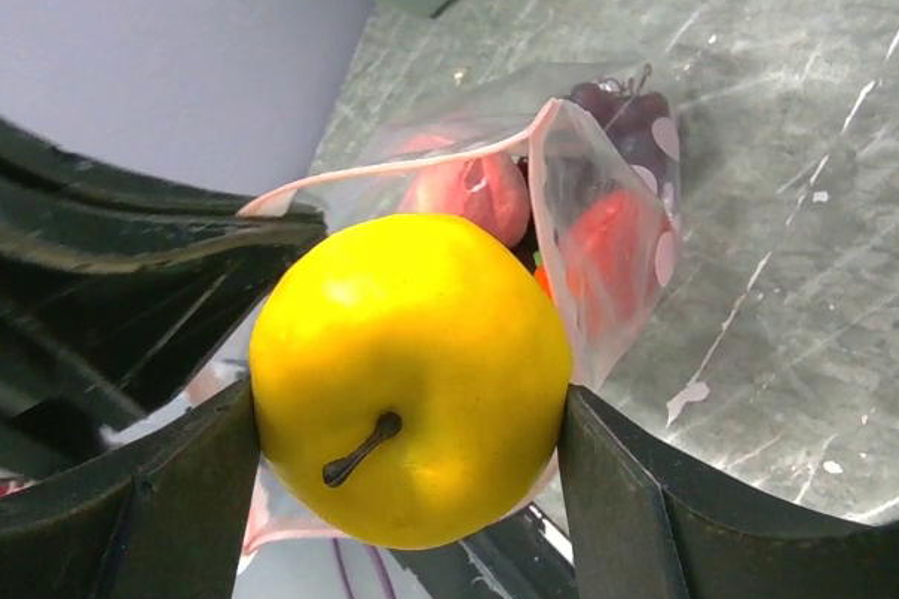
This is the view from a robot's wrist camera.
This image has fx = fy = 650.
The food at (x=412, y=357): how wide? approximately 2.7 inches
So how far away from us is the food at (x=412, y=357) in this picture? approximately 5.0 inches
